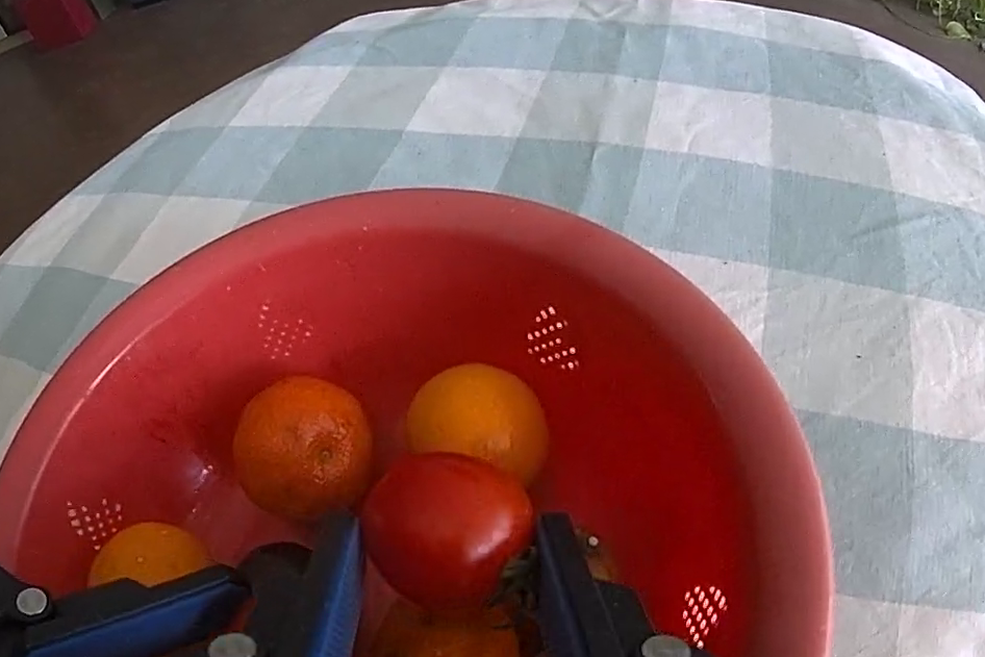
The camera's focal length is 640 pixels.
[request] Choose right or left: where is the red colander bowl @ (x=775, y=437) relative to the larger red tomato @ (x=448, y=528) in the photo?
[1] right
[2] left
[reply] [1]
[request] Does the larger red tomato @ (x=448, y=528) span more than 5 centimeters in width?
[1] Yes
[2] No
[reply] [2]
